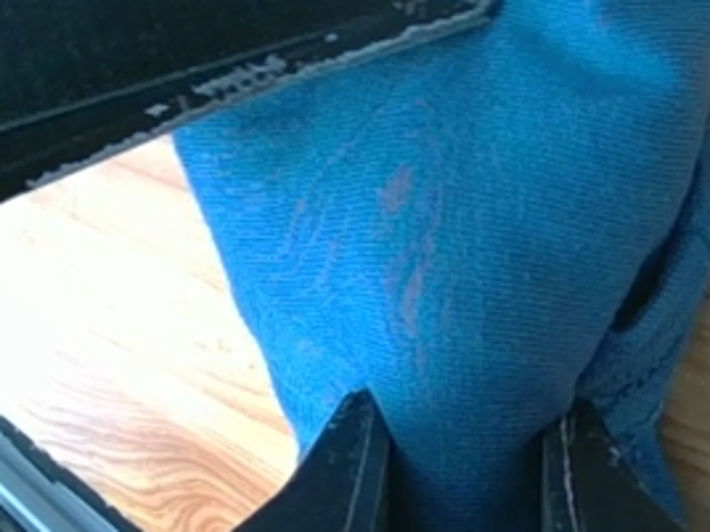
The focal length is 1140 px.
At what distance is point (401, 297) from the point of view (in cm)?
13.1

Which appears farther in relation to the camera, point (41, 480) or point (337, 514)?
point (41, 480)

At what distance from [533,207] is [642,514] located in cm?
3.9

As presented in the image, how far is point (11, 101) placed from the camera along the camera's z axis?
120 millimetres

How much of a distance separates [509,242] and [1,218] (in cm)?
30.6

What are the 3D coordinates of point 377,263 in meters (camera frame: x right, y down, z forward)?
(0.003, 0.000, 0.135)

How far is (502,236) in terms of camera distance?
0.410ft

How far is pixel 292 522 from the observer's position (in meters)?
0.099

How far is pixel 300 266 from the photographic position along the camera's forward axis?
14.7 centimetres

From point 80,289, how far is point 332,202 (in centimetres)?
22.6

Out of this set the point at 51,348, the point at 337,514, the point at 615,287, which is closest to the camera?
the point at 337,514

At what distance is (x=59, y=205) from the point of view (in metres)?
0.348

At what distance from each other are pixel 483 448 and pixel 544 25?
1.87 inches

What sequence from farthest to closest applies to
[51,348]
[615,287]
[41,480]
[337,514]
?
[41,480] → [51,348] → [615,287] → [337,514]

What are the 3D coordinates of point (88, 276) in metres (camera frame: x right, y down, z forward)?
(-0.077, 0.003, 0.344)

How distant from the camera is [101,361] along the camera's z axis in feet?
1.149

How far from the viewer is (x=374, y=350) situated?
0.441 feet

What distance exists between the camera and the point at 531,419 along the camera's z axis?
0.416 ft

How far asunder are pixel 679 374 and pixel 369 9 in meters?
0.069

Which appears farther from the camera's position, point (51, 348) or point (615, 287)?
point (51, 348)

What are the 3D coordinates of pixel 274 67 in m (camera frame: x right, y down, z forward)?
(-0.008, -0.021, 0.123)

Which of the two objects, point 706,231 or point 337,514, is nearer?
point 337,514

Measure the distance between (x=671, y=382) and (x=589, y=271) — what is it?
4.0cm
